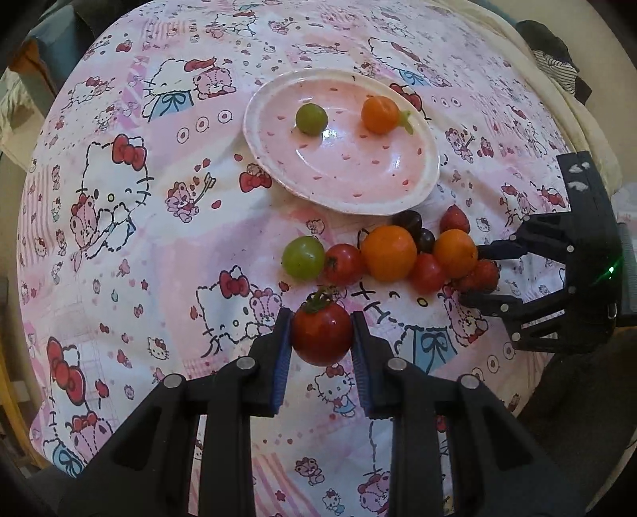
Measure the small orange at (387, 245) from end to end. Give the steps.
Real size ≈ 4.3 cm
Opposite edges: (380, 226), (400, 279)
Apparent size = √((400 - 380)² + (279 - 226)²) = 57 px
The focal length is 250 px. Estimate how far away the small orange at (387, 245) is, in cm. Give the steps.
Distance = focal length × real size / apparent size = 250 × 4.3 / 57 = 18.9 cm
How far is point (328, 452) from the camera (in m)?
0.12
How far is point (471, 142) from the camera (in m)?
0.26
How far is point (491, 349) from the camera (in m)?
0.17
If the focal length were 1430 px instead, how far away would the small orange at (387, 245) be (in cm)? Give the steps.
Distance = focal length × real size / apparent size = 1430 × 4.3 / 57 = 107.9 cm
